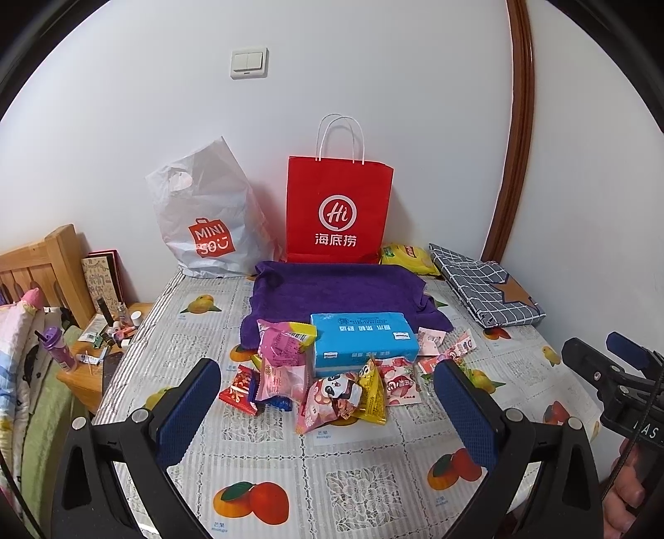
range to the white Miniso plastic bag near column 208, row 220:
18.8 in
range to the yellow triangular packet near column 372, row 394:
11.8 in
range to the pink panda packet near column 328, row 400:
10.5 in
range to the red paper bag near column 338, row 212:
21.8 in
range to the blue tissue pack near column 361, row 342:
13.8 in
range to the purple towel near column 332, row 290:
22.0 in
